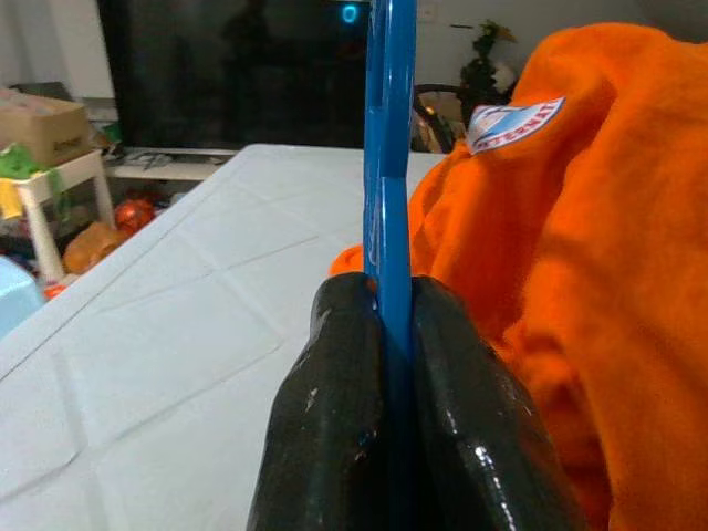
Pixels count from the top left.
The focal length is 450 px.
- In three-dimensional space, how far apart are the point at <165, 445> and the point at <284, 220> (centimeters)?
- 28.8 centimeters.
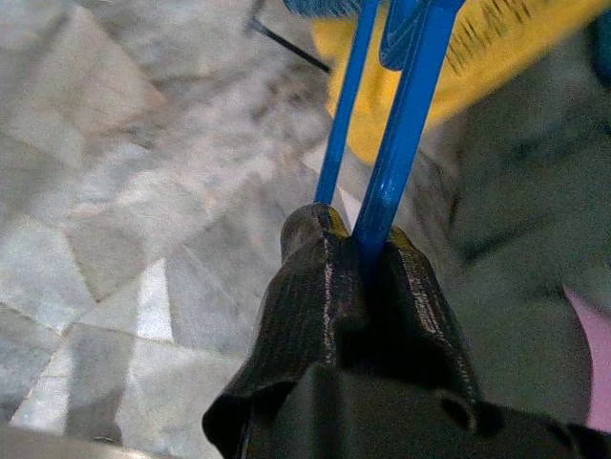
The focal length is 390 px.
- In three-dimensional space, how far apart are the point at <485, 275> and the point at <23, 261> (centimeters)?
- 92.5 centimeters.
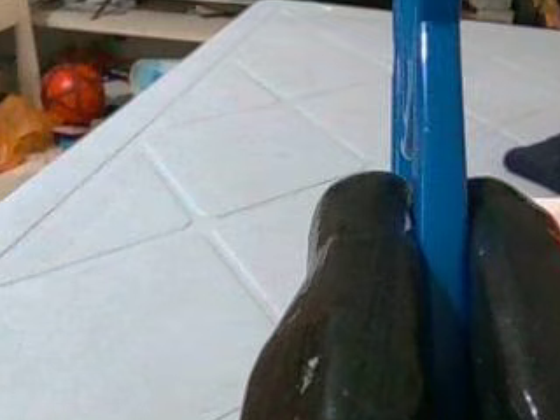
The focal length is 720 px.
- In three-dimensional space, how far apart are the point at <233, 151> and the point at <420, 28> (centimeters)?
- 31.9 centimeters.
